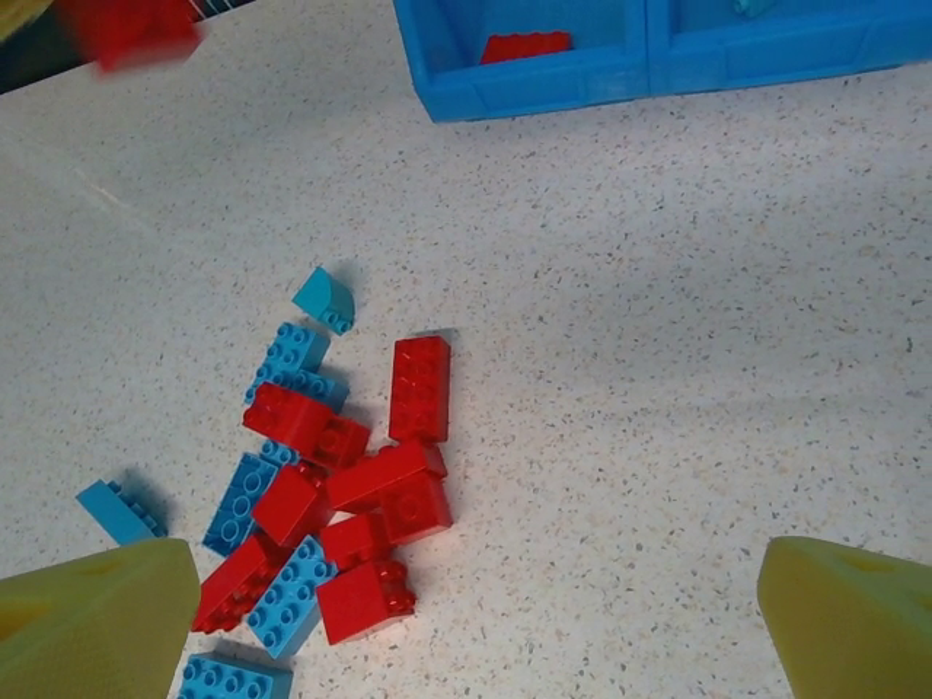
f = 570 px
Dragging the blue brick at pixel (283, 619) to the right in the image: toward the centre or away from the centre?
=> Toward the centre.
If you stood in front of the camera looking at it, would the blue brick at pixel (283, 619) be on your right?
=> Yes.
